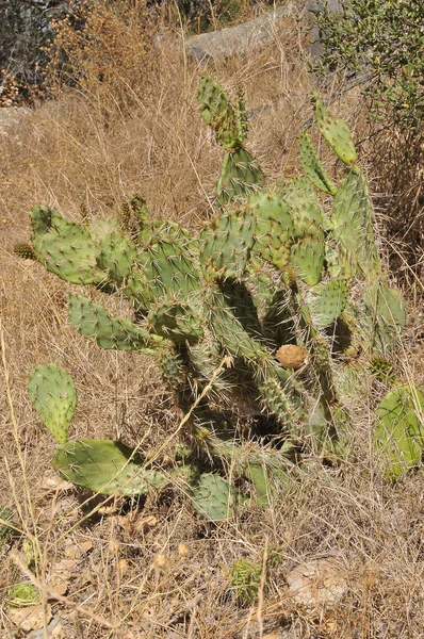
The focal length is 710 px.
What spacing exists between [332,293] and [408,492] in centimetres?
68

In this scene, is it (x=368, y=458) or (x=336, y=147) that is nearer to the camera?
(x=368, y=458)

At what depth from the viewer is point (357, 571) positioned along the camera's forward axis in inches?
74.4

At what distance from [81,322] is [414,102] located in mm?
1618

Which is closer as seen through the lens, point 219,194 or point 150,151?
point 219,194

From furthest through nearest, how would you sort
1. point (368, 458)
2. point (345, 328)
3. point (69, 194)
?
1. point (69, 194)
2. point (345, 328)
3. point (368, 458)

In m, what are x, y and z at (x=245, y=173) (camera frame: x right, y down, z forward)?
(0.12, -0.51, 2.49)

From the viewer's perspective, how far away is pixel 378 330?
2.68 m

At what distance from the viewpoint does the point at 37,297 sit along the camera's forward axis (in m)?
3.52

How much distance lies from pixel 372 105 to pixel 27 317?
6.20ft

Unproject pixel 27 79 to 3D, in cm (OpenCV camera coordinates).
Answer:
(-211, -274, 809)

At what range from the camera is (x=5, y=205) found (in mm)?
4418

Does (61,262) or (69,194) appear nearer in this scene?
(61,262)

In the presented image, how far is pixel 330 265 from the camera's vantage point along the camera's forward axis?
105 inches

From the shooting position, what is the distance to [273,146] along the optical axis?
402 centimetres

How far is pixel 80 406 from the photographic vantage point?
287cm

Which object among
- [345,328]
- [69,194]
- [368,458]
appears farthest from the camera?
[69,194]

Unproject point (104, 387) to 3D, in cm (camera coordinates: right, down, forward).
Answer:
(-44, 28, 292)

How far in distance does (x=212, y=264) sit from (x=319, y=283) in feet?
2.25

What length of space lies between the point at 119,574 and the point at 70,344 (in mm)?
1284

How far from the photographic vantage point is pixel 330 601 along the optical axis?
1.85 meters

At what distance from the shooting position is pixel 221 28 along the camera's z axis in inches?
261

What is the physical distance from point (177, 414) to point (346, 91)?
2.19 meters
